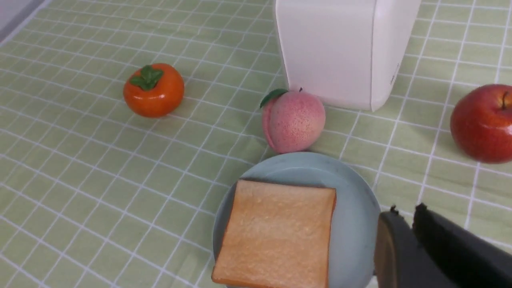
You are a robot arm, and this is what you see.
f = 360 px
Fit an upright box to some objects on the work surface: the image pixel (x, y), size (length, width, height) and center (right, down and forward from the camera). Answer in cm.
- pink peach: [293, 121], [7.4, 4.8, 7.4], [4.8, -1.7, 43.9] cm

